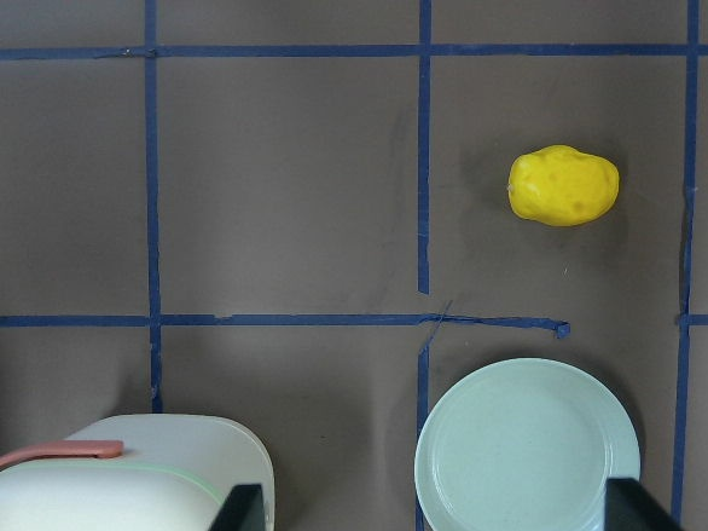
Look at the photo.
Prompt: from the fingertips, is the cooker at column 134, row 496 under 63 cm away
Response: Yes.

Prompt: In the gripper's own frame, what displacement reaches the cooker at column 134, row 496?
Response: Left: 17.2 cm, down: 8.8 cm, forward: 18.3 cm.

